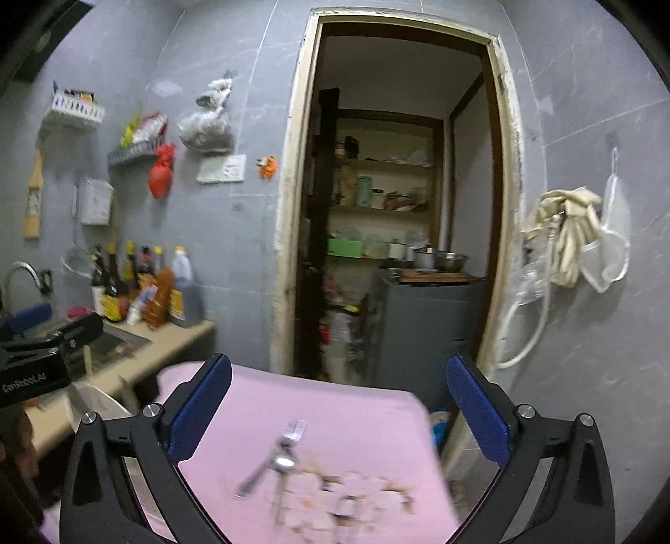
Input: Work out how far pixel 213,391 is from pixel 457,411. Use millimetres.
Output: around 1062 millimetres
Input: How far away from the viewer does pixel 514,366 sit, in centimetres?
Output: around 71.0 centimetres
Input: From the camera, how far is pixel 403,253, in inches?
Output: around 75.6 inches
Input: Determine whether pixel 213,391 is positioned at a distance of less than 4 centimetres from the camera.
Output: no
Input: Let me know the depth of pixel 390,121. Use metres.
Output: around 1.752 metres
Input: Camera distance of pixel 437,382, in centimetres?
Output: around 117.1 centimetres
